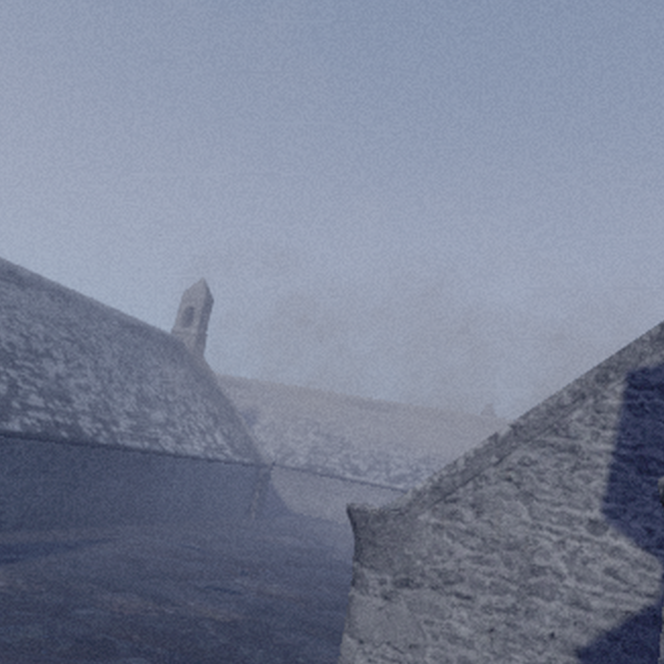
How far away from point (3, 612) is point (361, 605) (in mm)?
7967

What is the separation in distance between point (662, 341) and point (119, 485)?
21.5 m

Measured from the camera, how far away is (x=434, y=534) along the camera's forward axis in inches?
337

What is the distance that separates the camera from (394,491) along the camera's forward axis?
44.6 metres

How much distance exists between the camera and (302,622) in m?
16.5

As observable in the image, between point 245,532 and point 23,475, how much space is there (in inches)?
495

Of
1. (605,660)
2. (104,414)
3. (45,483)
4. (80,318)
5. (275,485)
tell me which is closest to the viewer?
(605,660)

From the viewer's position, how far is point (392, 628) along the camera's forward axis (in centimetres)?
844

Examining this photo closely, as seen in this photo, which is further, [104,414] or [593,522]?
[104,414]

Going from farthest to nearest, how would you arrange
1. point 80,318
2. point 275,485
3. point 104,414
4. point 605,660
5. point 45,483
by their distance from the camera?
point 275,485 → point 80,318 → point 104,414 → point 45,483 → point 605,660

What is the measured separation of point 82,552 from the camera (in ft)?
63.5

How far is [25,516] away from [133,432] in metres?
5.97

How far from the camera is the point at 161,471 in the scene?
91.6 ft

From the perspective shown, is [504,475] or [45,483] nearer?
[504,475]

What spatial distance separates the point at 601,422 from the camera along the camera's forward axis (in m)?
8.38

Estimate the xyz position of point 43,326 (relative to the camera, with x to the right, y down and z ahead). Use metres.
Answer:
(-11.40, -0.30, 25.76)

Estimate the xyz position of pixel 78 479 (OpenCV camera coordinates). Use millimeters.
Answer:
(-8712, 4950, 22912)

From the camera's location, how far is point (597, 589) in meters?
8.02

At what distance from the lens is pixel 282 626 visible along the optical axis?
1577 centimetres

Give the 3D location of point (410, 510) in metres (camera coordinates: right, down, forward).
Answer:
(1.00, 2.24, 8.67)

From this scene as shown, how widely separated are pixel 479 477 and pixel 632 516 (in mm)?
1804

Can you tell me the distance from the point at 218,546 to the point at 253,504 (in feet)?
38.9

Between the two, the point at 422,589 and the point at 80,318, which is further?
the point at 80,318
